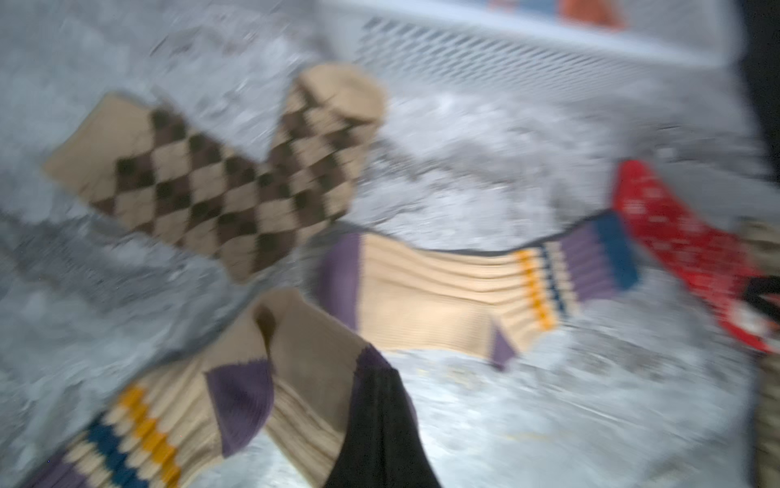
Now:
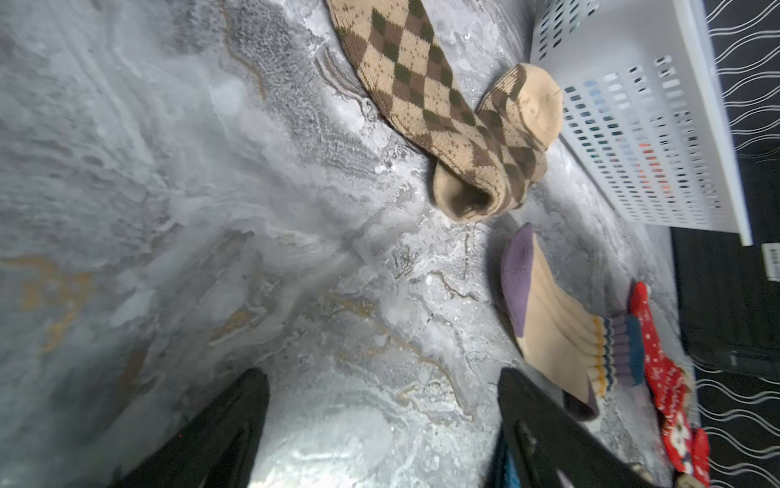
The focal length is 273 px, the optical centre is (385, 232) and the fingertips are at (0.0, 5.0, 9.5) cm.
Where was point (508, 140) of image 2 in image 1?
[306, 160]
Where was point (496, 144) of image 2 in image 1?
[280, 183]
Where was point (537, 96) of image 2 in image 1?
[340, 83]
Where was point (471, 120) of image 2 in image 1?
[252, 175]
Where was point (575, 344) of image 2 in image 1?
[474, 301]
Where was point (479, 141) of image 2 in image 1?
[248, 201]
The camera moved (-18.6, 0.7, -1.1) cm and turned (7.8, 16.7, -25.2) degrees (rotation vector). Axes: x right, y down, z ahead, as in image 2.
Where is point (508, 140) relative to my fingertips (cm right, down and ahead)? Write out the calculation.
Match in image 1: (306, 160)
Lens distortion: small
With the camera's turn undone = (306, 160) rotated by (-7.8, -16.7, 25.2) degrees = (252, 145)
Disparity in x = 252 - 508 = -256 px
Pixels from centre = 252 - 385 = -133 px
Depth = (focal length · move right - pixels from centre · move ahead) / disparity = (273 · (-18.6) - (-133) · (-1.1)) / (-256) = (-5077.8 - 146.3) / (-256) = -5224.1 / (-256) = 20.4 cm
Right of the camera ≈ 9.2 cm
Down from the camera ≈ -6.5 cm
Offset = (right, down, depth) - fingertips = (9.2, -6.5, 20.4) - (0.0, 5.0, 9.5) = (9.2, -11.5, 10.9) cm
Between the fingers? no
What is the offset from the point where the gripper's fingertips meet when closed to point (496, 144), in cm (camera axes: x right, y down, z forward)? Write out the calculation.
Match in image 1: (280, 183)
Lens distortion: small
With the camera's turn undone = (280, 183) rotated by (-7.8, -16.7, 25.2) degrees = (211, 151)
Disparity in x = 211 - 496 = -285 px
Pixels from centre = 211 - 385 = -174 px
Depth = (focal length · move right - pixels from centre · move ahead) / disparity = (273 · (-18.6) - (-174) · (-1.1)) / (-285) = (-5077.8 - 191.4) / (-285) = -5269.2 / (-285) = 18.5 cm
Right of the camera ≈ 7.6 cm
Down from the camera ≈ -5.6 cm
Offset = (right, down, depth) - fingertips = (7.6, -5.6, 18.5) - (0.0, 5.0, 9.5) = (7.6, -10.6, 9.0) cm
Between the fingers? no
